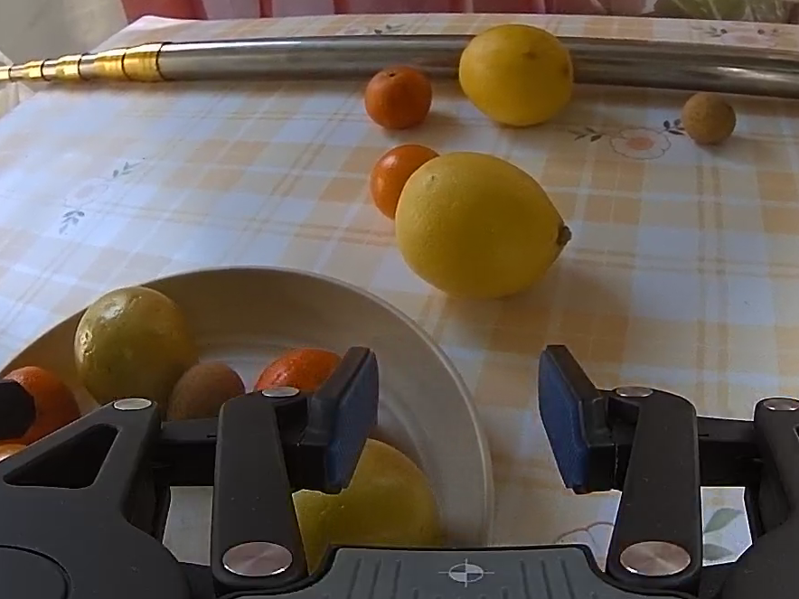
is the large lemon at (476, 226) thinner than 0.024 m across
No.
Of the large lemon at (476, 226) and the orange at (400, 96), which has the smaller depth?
The large lemon.
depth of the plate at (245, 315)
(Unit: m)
Approximately 0.248 m.
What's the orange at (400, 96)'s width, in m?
Approximately 0.037 m.
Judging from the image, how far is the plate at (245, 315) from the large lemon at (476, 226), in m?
Approximately 0.095 m.
